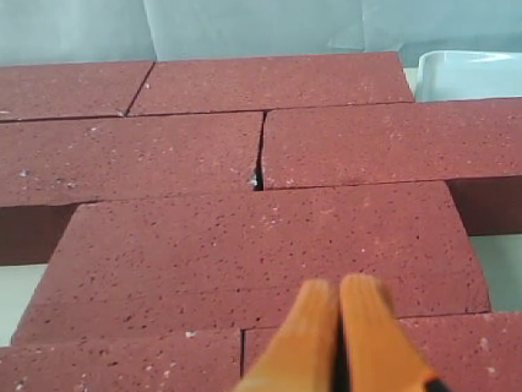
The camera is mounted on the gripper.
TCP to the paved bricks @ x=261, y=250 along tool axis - 20.3 cm
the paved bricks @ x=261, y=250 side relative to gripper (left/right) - left
